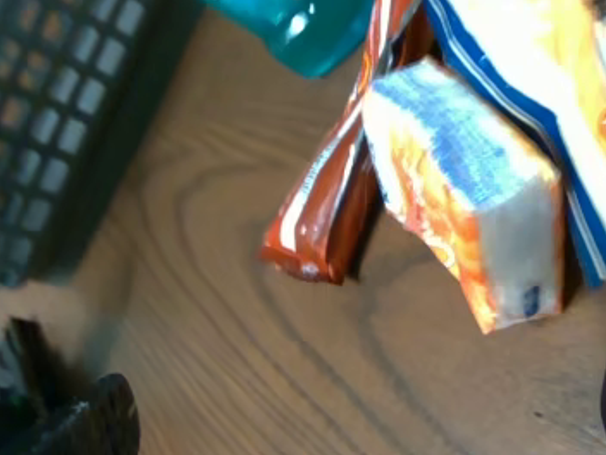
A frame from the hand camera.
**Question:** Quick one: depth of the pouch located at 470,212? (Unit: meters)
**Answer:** 0.13 meters

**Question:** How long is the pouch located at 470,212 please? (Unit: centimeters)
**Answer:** 8 centimeters

